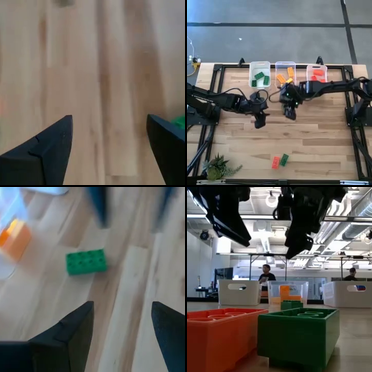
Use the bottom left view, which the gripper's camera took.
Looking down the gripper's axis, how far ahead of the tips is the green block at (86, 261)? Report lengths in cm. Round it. ~17 centimetres
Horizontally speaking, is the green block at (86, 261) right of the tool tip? nope
